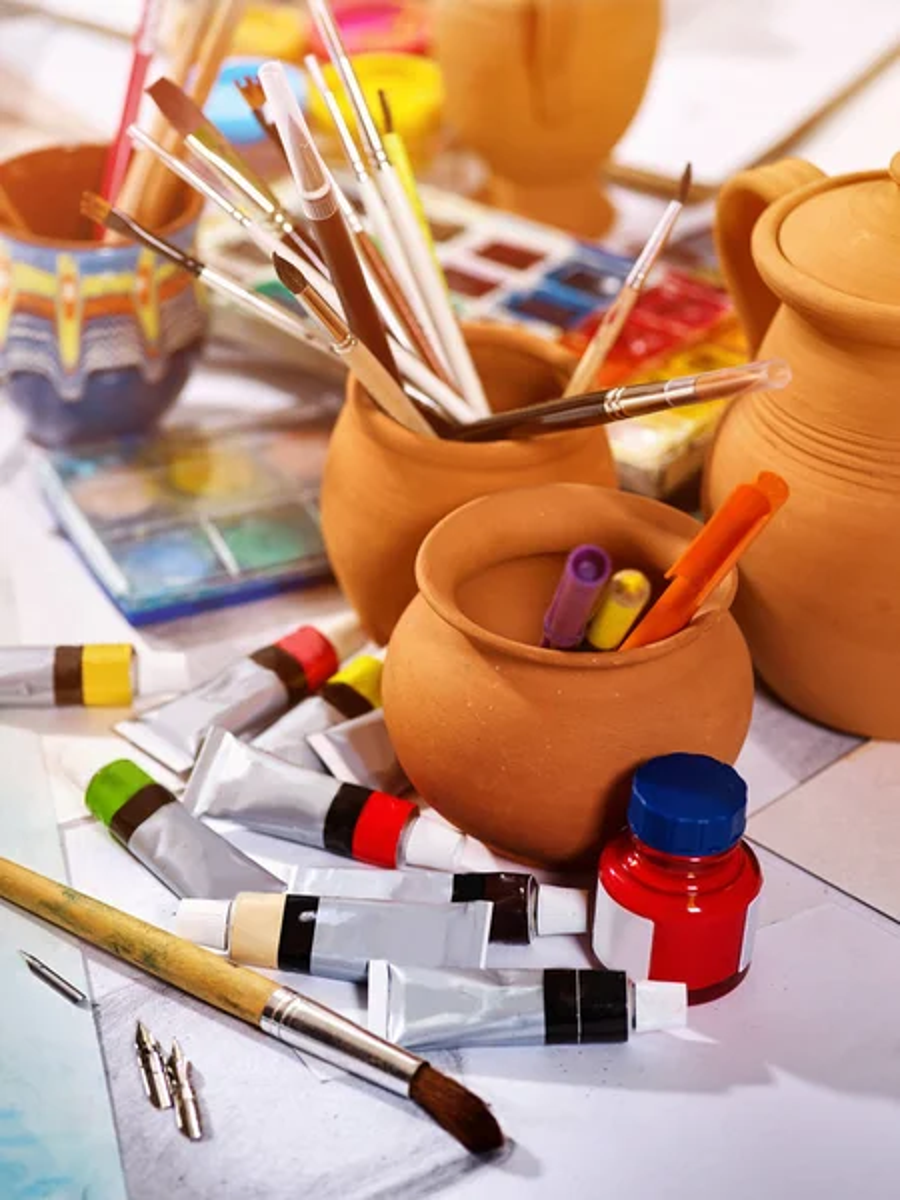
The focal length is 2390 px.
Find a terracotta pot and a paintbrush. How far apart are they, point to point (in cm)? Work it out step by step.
Terracotta pot: pixel (539, 701), depth ≈ 62.4 cm
Paintbrush: pixel (271, 313), depth ≈ 69.5 cm
Difference in the image plane ≈ 13.3 cm
Depth difference = 69.5 - 62.4 = 7.1 cm
Straight-line distance = √(difference in the image plane² + depth difference²) = √(13.3² + 7.1²) = 15.1 cm
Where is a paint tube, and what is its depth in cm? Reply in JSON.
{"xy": [441, 887], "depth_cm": 65.3}
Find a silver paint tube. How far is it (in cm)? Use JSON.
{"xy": [517, 1007], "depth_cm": 61.6}
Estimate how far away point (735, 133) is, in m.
1.013
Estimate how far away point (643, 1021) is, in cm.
61.7
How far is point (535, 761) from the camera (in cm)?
62.9
